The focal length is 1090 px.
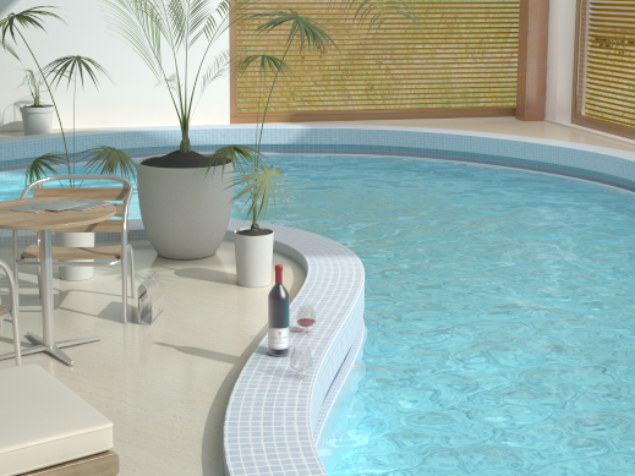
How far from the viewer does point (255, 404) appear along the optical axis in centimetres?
461

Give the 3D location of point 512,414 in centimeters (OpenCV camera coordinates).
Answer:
(95, 86, 542)

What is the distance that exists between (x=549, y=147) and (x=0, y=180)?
6028 millimetres

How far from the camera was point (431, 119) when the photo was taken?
14760 millimetres

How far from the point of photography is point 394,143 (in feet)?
43.6

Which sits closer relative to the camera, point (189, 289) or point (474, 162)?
point (189, 289)

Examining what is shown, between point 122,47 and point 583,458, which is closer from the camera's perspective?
point 583,458

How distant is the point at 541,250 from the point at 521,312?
1748mm

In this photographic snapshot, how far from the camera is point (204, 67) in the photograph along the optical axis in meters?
13.9

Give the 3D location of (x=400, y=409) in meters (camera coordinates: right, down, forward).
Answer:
(0.41, 0.85, 5.47)

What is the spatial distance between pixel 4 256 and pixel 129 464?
3511 mm

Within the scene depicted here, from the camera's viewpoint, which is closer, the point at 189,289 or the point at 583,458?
the point at 583,458

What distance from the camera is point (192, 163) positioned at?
712cm

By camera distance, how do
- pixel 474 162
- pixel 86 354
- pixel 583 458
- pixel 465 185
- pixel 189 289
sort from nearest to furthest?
pixel 583 458, pixel 86 354, pixel 189 289, pixel 465 185, pixel 474 162

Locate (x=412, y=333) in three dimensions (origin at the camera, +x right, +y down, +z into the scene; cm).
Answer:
(58, 57, 663)

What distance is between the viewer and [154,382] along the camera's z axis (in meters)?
5.08

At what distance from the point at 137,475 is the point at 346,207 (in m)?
6.36

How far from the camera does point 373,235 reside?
917cm

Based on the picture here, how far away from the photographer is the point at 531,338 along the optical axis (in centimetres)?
656

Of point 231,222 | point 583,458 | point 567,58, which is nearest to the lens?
point 583,458

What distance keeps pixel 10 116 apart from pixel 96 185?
9.06 ft

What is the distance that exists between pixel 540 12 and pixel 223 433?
11.3 m

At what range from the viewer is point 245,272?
6627 millimetres
